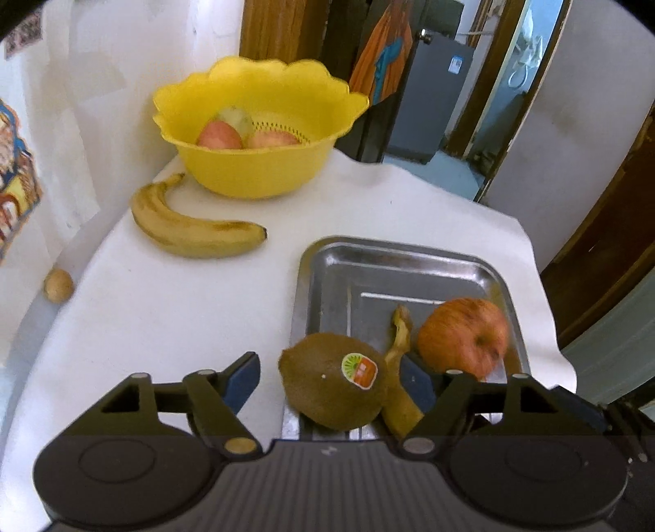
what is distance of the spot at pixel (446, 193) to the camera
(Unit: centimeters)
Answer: Estimated at 39.6 cm.
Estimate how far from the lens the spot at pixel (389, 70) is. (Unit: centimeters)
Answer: 80.4 cm, roughly.
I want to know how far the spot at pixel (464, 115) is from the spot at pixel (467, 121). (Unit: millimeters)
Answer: I get 49 mm.
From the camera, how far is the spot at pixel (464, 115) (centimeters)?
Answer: The depth is 183.0 cm.
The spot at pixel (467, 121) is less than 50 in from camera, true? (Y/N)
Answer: N
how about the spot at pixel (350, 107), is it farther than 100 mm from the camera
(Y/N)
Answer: Y
